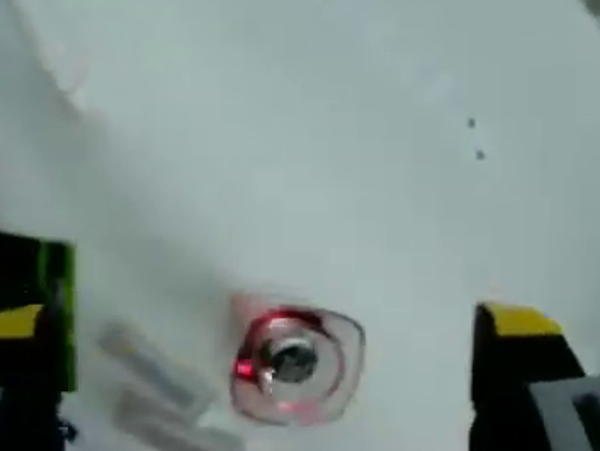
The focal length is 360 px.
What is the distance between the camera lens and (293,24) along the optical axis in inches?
11.29

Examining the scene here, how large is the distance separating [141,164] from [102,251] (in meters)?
0.071

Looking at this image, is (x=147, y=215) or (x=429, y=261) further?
(x=429, y=261)

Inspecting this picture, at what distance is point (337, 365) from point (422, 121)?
22.6 centimetres

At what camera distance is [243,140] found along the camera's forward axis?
26.8 centimetres

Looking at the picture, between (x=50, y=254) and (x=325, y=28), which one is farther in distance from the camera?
(x=325, y=28)

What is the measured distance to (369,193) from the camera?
0.295m

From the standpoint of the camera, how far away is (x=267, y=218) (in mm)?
269

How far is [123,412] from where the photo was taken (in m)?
0.226

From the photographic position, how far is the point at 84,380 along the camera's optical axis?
220 mm

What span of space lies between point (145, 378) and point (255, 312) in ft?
0.322

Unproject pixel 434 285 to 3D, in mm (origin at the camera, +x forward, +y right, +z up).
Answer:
(306, 119, -57)

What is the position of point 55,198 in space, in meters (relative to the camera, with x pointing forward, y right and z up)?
(0.224, -0.180, 0.012)

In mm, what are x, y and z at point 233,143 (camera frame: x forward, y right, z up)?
(265, -50, 61)

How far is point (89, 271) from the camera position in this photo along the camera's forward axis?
0.750ft

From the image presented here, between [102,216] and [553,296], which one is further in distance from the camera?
[553,296]

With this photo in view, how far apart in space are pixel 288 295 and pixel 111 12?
0.278 metres

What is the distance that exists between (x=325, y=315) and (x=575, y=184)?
0.391 meters

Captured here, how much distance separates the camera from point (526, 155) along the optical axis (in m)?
0.359

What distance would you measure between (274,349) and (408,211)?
158mm

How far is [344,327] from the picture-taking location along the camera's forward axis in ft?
0.910
